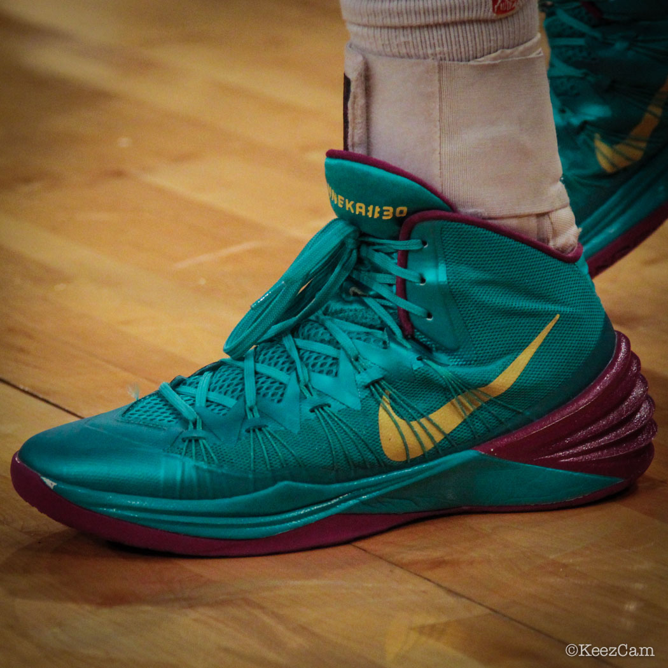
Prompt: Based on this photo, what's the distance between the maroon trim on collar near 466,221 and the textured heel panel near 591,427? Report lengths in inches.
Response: Best guess: 4.8 inches.

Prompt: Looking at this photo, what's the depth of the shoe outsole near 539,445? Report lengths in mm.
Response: 687 millimeters, roughly.

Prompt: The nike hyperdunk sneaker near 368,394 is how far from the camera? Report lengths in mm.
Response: That's 672 millimeters.

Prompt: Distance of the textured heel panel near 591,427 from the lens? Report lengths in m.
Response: Around 0.693 meters.

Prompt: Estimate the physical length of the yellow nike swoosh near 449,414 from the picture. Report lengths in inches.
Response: That's around 4.0 inches.

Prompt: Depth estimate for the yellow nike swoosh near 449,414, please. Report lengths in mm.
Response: About 676 millimeters.

